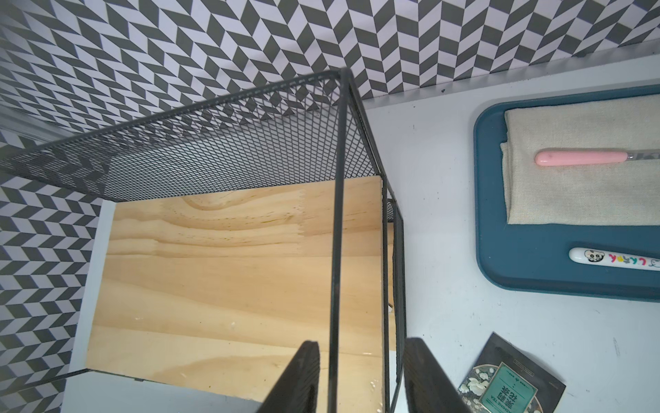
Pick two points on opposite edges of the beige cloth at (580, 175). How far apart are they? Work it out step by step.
Real size ≈ 15.0 cm
Edges: (580, 103), (580, 224)
Size in pixels = 224 - 103 = 121 px
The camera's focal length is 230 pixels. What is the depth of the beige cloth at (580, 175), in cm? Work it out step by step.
Distance from the camera = focal length · real size / size in pixels = 230 · 15.0 / 121 = 28.5 cm
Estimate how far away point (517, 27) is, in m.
0.282
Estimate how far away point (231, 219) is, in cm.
21.9
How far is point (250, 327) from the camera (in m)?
0.191
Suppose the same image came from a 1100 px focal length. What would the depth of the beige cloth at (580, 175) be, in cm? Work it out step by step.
Distance from the camera = focal length · real size / size in pixels = 1100 · 15.0 / 121 = 136.4 cm
